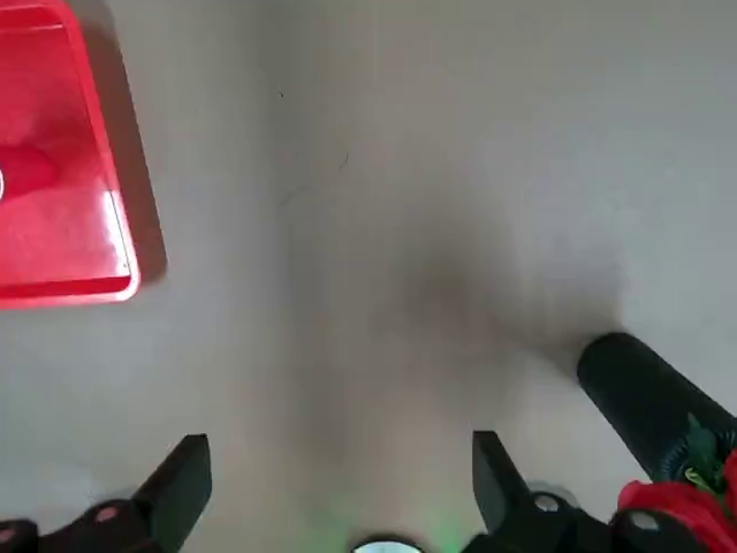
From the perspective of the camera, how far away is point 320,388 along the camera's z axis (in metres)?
0.602

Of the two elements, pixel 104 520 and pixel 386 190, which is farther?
pixel 386 190

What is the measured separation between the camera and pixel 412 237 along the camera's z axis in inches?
20.98

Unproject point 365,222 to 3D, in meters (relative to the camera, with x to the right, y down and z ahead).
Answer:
(-0.005, -0.066, 0.530)

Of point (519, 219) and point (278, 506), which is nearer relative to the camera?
point (519, 219)

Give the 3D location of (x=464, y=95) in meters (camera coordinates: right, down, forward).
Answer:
(0.103, -0.199, 0.482)

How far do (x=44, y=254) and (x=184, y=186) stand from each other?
0.211 meters

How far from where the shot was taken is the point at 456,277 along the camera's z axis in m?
0.545

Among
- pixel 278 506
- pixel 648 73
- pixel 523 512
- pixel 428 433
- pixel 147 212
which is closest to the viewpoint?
pixel 523 512

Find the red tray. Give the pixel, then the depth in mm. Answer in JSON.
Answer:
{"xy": [52, 220], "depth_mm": 546}

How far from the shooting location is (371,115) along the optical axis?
49.3cm

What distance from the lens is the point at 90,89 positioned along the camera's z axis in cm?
46.6

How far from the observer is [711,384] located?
0.574m

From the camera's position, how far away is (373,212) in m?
0.526

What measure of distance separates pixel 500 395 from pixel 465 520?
0.216 m

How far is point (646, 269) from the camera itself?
1.742 ft

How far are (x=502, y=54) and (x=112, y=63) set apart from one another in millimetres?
425

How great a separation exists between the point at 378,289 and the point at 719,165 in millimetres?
408
